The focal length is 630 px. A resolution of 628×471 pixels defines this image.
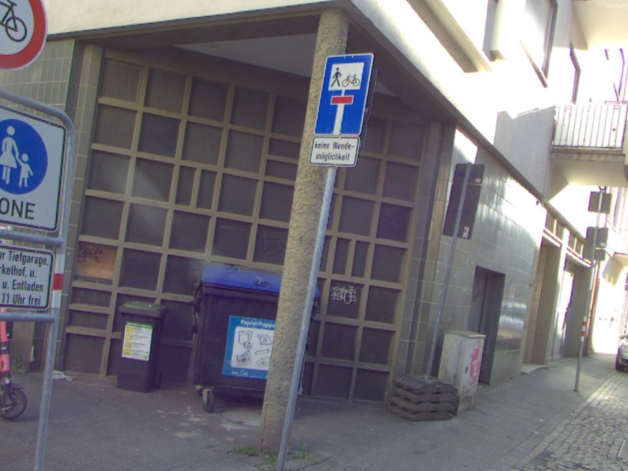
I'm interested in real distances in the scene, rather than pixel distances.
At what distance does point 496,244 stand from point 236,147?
498 cm

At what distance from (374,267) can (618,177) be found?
8200 millimetres

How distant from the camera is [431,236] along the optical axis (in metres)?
8.04

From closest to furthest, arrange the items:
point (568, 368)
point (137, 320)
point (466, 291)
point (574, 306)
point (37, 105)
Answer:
point (137, 320) → point (37, 105) → point (466, 291) → point (568, 368) → point (574, 306)

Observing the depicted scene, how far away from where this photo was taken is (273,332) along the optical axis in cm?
632

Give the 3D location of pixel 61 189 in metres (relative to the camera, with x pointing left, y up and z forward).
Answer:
(1.40, 0.24, 3.41)

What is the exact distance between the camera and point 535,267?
13.3 m

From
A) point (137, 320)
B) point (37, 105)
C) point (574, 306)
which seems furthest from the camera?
point (574, 306)

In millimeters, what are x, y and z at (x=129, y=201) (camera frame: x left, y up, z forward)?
(2102, 372, 7033)

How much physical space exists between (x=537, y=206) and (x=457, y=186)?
5.68m

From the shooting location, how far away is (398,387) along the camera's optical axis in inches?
297

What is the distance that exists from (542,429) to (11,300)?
23.6ft

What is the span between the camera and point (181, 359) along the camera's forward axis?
23.5 feet

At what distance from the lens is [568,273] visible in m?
19.9

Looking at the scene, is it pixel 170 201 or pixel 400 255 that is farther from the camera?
pixel 400 255

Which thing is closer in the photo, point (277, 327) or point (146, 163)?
point (277, 327)

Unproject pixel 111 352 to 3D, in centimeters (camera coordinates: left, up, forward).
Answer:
(232, -129, 695)

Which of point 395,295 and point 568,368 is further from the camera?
point 568,368

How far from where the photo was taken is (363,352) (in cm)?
783

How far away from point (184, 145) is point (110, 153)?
84 centimetres

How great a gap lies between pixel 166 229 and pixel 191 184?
58cm

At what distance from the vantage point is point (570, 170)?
13.6m

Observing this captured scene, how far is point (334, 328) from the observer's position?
7699mm
